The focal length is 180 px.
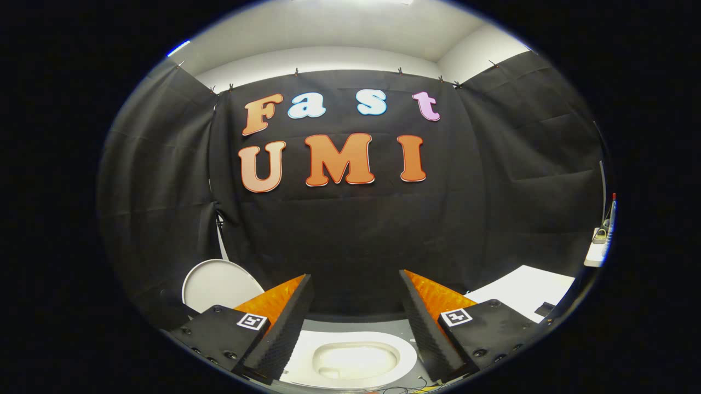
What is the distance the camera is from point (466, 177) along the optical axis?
1053 mm

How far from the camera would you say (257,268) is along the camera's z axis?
1.153 metres

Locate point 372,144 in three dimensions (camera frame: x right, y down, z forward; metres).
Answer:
(0.098, -0.421, 1.039)

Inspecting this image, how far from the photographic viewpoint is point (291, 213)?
1.049m

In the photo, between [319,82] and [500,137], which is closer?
[500,137]

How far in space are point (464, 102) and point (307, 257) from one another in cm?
187.1

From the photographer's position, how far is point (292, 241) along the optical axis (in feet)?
3.513

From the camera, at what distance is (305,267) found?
108.9cm

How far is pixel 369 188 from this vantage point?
1.044m

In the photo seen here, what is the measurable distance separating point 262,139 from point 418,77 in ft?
4.673

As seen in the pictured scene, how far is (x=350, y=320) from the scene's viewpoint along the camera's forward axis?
1158 millimetres

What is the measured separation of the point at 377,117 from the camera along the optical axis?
3.461ft

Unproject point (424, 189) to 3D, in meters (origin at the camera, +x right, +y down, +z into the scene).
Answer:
(0.423, -0.104, 1.058)

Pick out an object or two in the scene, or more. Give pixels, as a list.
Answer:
- power strip (599,246)
- flat white board (526,293)
- toilet (356,361)
- white rounded disc (219,284)

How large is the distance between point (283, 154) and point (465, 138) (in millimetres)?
1284

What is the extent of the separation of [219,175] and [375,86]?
139.7cm
